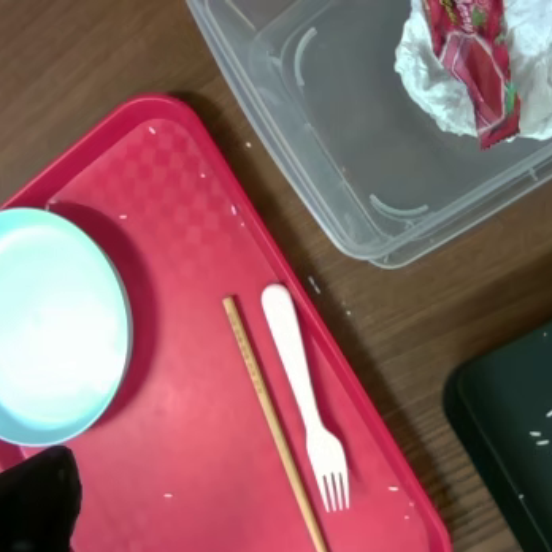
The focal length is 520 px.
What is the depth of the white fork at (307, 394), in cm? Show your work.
Real span ≈ 16.4 cm
Edges: (274, 284), (342, 509)
Span in pixels = √((342 - 274)² + (509 - 284)²) = 235 px
Distance = focal length × real span / span in pixels = 520 × 16.4 / 235 = 36.3 cm
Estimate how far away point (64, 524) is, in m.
0.090
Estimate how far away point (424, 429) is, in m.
0.349
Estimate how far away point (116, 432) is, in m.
0.403
